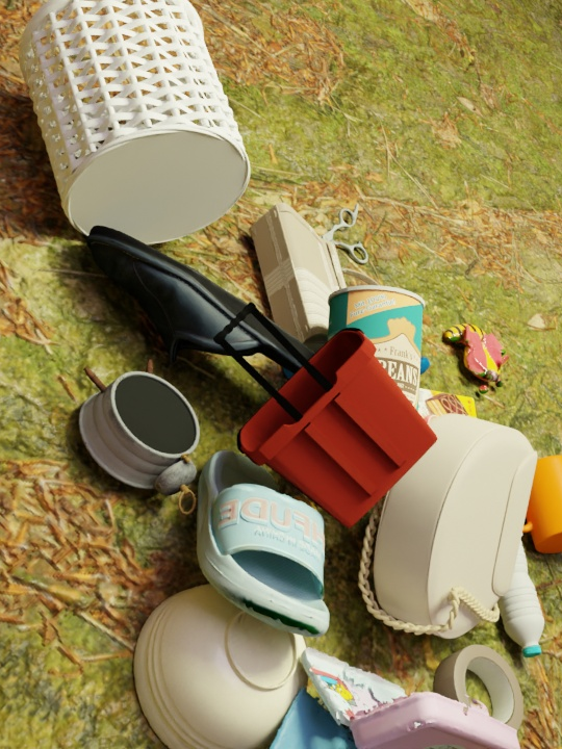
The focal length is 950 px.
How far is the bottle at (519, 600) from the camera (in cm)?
105.4
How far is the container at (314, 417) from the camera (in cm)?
82.4
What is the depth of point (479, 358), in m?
1.242
